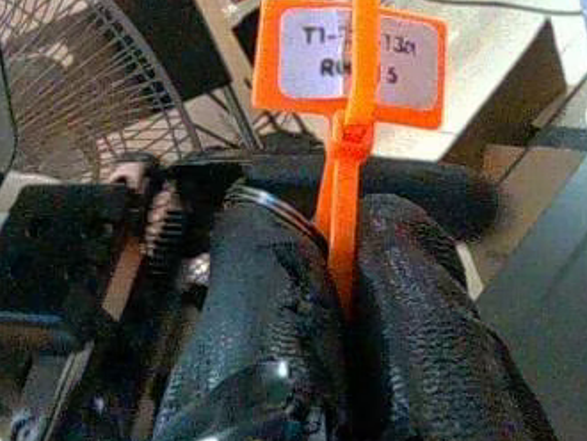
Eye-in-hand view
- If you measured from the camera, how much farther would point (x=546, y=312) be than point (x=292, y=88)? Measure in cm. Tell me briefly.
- Point (x=546, y=312) is 30.4 cm farther back.
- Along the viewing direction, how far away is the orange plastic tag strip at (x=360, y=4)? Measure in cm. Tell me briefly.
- It's roughly 10.0 cm from the lens.
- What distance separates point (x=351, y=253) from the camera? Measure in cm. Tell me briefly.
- About 8.7 cm from the camera.
